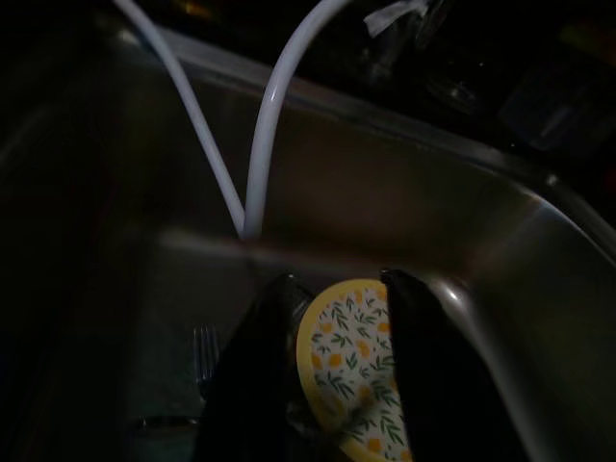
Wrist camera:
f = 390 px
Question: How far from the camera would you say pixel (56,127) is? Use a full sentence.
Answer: Relative to the camera, pixel (56,127) sits at a depth of 0.230 meters.

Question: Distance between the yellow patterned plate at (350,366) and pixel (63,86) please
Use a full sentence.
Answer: The real-world distance between the yellow patterned plate at (350,366) and pixel (63,86) is approximately 0.322 meters.

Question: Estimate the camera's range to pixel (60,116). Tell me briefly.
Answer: Measured from the camera, pixel (60,116) is 0.232 meters away.

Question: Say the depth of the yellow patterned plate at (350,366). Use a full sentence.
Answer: From where the picture was taken, the yellow patterned plate at (350,366) is about 0.373 meters away.

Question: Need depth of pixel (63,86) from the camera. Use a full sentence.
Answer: In this image, the depth of pixel (63,86) is roughly 0.238 meters.

